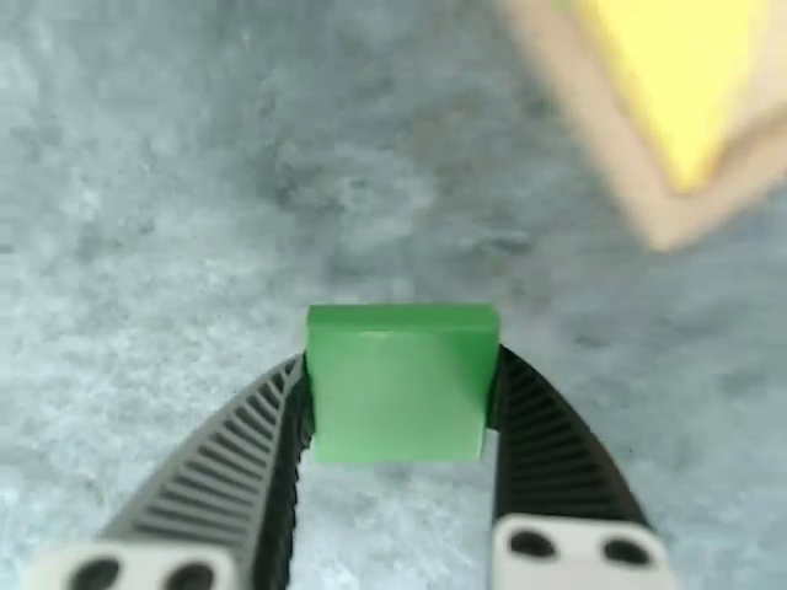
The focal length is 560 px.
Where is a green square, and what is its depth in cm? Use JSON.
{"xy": [401, 425], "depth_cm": 12.2}
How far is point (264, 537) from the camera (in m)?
0.080
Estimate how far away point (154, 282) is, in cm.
13.5
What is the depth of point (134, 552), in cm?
7.2
